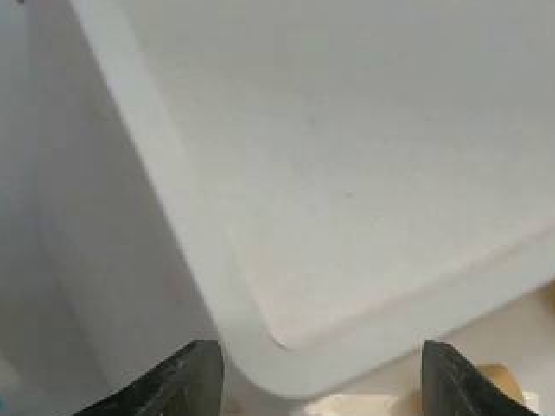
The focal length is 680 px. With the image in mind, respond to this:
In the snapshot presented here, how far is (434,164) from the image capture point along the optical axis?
0.268 metres

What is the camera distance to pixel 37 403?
0.411m

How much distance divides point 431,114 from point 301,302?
0.339 ft

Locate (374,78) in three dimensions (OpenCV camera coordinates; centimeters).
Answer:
(3.9, -5.2, 27.8)

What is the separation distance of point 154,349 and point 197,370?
6.55 inches

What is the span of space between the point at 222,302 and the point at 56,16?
119 millimetres

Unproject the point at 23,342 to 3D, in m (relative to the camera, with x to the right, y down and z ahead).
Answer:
(-0.155, 0.083, 0.424)

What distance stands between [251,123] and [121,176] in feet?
0.163

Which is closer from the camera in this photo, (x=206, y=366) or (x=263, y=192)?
(x=206, y=366)

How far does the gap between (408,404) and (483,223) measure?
0.096m

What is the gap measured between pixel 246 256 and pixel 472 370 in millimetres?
121

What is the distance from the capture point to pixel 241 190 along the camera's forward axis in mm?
239

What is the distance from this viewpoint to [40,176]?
1.267 feet

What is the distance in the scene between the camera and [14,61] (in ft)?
1.680

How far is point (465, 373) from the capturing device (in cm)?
11.3

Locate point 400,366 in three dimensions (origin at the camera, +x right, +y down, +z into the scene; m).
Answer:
(0.057, 0.074, 0.308)

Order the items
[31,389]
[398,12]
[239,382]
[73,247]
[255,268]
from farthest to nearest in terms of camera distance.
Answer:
[31,389] → [73,247] → [398,12] → [255,268] → [239,382]

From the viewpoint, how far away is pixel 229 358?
7.97 inches

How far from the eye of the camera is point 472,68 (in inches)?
11.68

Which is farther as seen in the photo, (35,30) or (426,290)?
(35,30)

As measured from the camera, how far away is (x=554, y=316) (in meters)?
0.346

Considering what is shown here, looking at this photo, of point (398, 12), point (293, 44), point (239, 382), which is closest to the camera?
point (239, 382)

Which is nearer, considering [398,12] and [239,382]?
[239,382]
